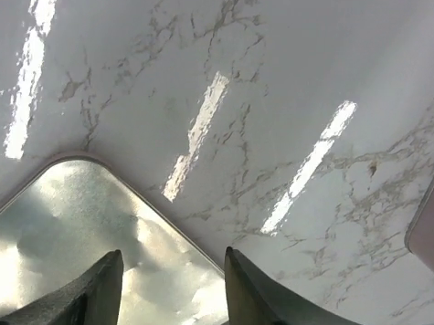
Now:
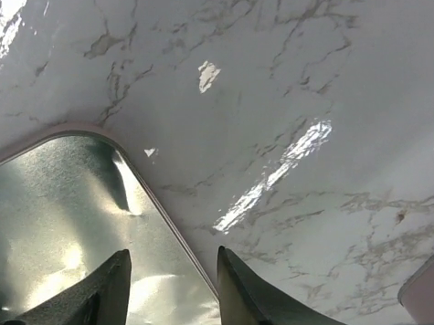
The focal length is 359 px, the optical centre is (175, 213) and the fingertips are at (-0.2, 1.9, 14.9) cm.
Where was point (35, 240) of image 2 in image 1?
[61, 254]
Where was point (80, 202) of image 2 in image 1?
[87, 214]
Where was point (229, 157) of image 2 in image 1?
[196, 151]
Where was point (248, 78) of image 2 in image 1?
[188, 85]
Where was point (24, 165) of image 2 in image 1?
[36, 193]
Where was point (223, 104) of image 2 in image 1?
[175, 110]
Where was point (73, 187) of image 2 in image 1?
[78, 204]
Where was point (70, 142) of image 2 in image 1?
[66, 168]
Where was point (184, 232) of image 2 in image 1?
[180, 223]
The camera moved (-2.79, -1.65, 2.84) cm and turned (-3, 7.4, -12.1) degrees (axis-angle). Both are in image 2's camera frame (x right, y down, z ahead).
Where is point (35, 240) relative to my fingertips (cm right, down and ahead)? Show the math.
Same point in image 1: (61, 254)
Lens distortion: small
Without the rotation = (61, 254) rotated by (3, -7.4, 12.1) degrees = (4, 206)
Disparity in y = 206 - 240 = -34 px
Pixels from centre = 206 - 213 = -7 px
Depth = (focal length × move down - pixels from centre × move ahead) / disparity = (359 × (-1.65) - (-7) × 2.84) / (-34) = (-592.35 - (-19.88)) / (-34) = -572.47 / (-34) = 16.8 cm
Right of the camera = (x - centre x) × depth / focal length = (35 - 175) × 16.8 / 359 = -6.6 cm
Down from the camera = (y - centre y) × depth / focal length = (240 - 213) × 16.8 / 359 = 1.3 cm
From the fingertips = (right, down, depth) - fingertips = (-6.6, 1.3, 16.8) - (-0.2, 1.9, 14.9) = (-6.4, -0.6, 1.9) cm
Is that point where the fingertips would close? no
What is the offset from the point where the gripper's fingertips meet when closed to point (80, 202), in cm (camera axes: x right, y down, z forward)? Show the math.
Same point in image 1: (87, 214)
Lens distortion: small
Without the rotation = (87, 214) rotated by (3, -7.4, 12.1) degrees = (40, 171)
Disparity in x = 40 - 80 = -40 px
Pixels from centre = 40 - 175 = -135 px
Depth = (focal length × move right - pixels from centre × move ahead) / disparity = (359 × (-2.79) - (-135) × 2.84) / (-40) = (-1001.61 - (-383.4)) / (-40) = -618.21 / (-40) = 15.5 cm
Right of the camera = (x - centre x) × depth / focal length = (80 - 175) × 15.5 / 359 = -4.1 cm
Down from the camera = (y - centre y) × depth / focal length = (202 - 213) × 15.5 / 359 = -0.5 cm
From the fingertips = (right, down, depth) - fingertips = (-4.1, -0.5, 15.5) - (-0.2, 1.9, 14.9) = (-3.9, -2.4, 0.6) cm
Is that point where the fingertips would close? no
